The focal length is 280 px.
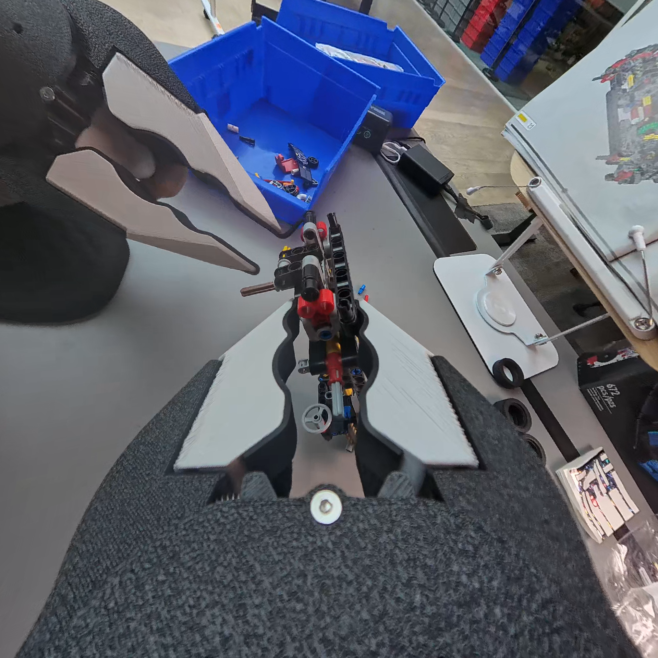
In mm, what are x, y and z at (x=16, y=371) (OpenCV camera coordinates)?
(-261, 36, 230)

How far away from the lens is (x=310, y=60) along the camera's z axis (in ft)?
1.490

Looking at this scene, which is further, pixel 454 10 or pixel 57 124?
pixel 454 10

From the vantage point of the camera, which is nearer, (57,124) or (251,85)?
(57,124)

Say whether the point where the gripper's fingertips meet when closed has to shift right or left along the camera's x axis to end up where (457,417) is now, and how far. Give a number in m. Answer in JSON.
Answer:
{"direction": "right", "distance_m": 0.034}

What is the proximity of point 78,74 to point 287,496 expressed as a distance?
0.307m

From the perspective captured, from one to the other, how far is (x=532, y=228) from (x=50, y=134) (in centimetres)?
49.2

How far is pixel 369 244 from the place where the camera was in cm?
43.7

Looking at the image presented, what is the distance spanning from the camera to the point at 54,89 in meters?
0.122

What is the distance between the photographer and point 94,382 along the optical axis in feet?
0.802

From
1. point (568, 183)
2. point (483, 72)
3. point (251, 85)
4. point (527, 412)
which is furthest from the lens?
point (483, 72)

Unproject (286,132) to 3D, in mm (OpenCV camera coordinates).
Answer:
(-75, -350, 491)

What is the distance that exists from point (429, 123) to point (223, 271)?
2768 millimetres

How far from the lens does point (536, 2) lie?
2.985 metres

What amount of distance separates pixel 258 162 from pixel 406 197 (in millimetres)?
276

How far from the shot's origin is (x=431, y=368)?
3.55 inches

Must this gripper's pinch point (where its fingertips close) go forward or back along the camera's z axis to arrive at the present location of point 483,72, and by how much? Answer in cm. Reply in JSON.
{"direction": "forward", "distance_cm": 337.6}

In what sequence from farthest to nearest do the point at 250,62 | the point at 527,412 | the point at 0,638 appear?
1. the point at 250,62
2. the point at 527,412
3. the point at 0,638

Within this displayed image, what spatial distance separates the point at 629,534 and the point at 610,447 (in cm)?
11.5

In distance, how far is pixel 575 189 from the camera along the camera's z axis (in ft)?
1.018

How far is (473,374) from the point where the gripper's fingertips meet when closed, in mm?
321

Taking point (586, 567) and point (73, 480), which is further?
point (73, 480)

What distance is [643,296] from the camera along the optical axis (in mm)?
264

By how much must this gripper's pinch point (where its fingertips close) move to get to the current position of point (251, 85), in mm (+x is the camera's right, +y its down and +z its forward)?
(-132, -398, 316)

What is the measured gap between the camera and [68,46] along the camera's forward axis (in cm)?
11.9

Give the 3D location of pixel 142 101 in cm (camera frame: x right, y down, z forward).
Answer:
(-8.7, -10.5, 12.8)

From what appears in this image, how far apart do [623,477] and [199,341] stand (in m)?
0.598
